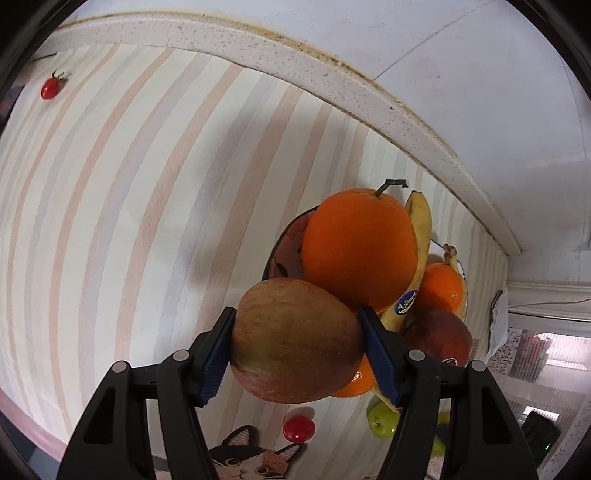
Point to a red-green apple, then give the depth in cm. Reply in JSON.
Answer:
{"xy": [292, 332], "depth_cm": 8.2}

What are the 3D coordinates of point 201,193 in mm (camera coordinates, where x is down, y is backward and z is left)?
(-42, -154, 71)

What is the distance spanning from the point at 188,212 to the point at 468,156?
0.311 meters

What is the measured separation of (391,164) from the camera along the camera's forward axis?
22.3 cm

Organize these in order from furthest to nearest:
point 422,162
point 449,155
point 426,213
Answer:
point 422,162, point 449,155, point 426,213

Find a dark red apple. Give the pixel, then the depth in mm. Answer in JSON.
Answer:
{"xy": [439, 338], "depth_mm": 130}

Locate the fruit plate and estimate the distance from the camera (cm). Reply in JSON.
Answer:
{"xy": [281, 255], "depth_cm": 14.6}

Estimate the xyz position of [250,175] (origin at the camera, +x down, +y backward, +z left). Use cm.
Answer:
(-5.9, -16.8, 3.6)

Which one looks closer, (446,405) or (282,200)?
(282,200)

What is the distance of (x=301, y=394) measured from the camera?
0.271 feet

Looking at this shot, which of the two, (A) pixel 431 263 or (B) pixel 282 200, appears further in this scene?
(A) pixel 431 263

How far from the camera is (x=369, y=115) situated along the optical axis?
0.198 metres

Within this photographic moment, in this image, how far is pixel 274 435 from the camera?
0.553ft

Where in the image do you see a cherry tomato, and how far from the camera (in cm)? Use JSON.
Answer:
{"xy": [299, 428], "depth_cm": 15.8}

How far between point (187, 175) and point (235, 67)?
0.403 ft

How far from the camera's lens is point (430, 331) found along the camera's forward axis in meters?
0.138

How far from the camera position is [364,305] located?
117 millimetres

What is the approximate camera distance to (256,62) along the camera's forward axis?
15.8cm

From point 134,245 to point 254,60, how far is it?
0.633 ft

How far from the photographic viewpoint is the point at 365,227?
0.109 meters

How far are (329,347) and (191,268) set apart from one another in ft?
0.375
